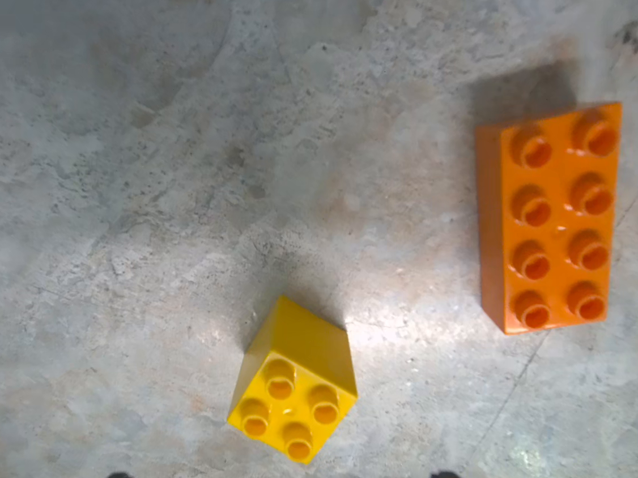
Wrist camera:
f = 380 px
| length of the orange brick at pixel x=545, y=162 (m) | 0.063 |
| estimated depth of the yellow brick at pixel x=293, y=401 (m) | 0.121 |
| the orange brick at pixel x=545, y=162 z distance from camera (m) | 0.107 |
| the orange brick at pixel x=545, y=162 to the yellow brick at pixel x=293, y=401 straight line (m) | 0.098 |
